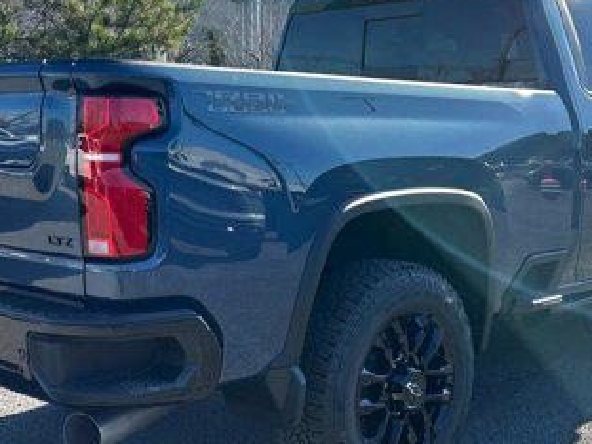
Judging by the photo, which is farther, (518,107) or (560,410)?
(560,410)

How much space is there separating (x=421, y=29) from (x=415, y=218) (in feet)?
4.82

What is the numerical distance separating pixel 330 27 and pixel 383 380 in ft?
7.51

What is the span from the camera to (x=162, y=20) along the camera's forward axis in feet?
70.5

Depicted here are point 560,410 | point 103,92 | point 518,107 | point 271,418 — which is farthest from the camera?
point 560,410

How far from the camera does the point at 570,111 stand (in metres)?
3.82

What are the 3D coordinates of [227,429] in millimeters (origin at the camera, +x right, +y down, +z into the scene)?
(-308, 938, 4038)

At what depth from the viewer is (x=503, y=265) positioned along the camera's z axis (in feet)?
11.6

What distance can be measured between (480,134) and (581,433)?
150cm

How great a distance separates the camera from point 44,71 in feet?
8.28

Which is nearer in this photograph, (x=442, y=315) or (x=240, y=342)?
(x=240, y=342)

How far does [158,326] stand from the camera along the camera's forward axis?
2442mm

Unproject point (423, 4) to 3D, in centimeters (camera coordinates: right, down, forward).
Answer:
(62, -106, 435)

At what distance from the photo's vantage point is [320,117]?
9.28 ft

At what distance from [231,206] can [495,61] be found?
1994 millimetres

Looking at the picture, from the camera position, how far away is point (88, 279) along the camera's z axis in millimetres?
2457

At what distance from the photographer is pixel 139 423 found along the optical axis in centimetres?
257

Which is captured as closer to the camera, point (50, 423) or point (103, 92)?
point (103, 92)

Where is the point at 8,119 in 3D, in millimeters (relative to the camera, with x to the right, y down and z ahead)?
(-847, -303, 2674)

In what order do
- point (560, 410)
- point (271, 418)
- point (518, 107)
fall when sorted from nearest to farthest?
point (271, 418), point (518, 107), point (560, 410)

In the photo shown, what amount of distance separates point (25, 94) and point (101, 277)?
602 millimetres

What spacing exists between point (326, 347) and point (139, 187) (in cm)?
90

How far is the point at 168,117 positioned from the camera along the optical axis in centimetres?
244
